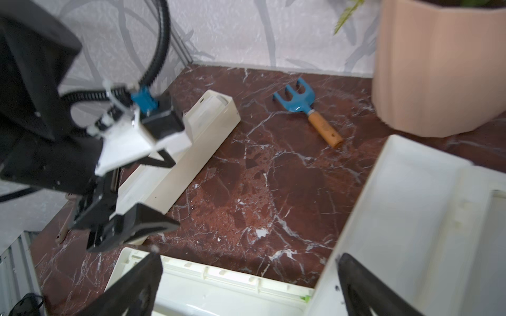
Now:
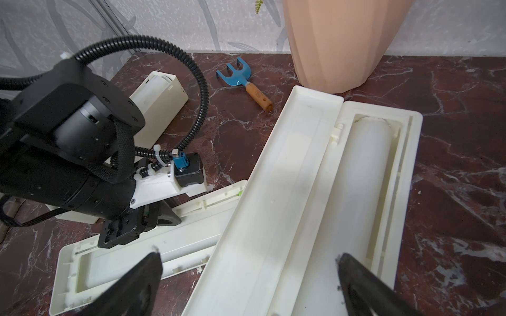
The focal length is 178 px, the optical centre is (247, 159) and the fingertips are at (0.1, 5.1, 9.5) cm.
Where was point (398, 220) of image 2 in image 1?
out of view
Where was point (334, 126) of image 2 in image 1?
[456, 203]
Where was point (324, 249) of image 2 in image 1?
out of view
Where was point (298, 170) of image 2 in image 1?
[401, 259]
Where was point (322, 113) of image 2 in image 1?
[432, 176]
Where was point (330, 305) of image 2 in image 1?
out of view
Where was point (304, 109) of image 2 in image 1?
[404, 167]
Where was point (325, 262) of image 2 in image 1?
out of view
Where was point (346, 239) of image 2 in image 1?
out of view
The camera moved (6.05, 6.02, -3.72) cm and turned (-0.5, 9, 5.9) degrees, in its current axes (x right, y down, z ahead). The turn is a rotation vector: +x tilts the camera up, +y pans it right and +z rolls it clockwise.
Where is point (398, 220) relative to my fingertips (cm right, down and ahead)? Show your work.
Match in image 1: out of view, so can't triangulate
Estimated depth ≈ 17.9 cm
Right of the camera ≈ 15.3 cm
Down from the camera ≈ 5.8 cm
Offset = (right, down, depth) - fingertips = (15.3, 5.8, 17.9) - (0.1, 5.1, 9.5) = (15.2, 0.7, 8.4) cm
Between the fingers? no
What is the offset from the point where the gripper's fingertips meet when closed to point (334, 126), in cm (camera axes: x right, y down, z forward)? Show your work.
Match in image 1: (456, 203)
Lens distortion: small
With the camera's turn undone = (456, 203) rotated by (0.5, -9, -5.9) degrees = (402, 178)
Disparity in x = 402 - 334 = 68 px
Pixels from centre = 402 - 247 = 155 px
Depth = (focal length * move right - pixels from centre * move ahead) / disparity = (178 * 6.05 - 155 * (-3.72)) / 68 = (1076.9 - (-576.6)) / 68 = 1653.5 / 68 = 24.3 cm
Right of the camera ≈ 12.0 cm
Down from the camera ≈ -4.1 cm
Offset = (right, down, depth) - fingertips = (12.0, -4.1, 24.3) - (0.1, 5.1, 9.5) = (11.9, -9.2, 14.8) cm
Between the fingers? no
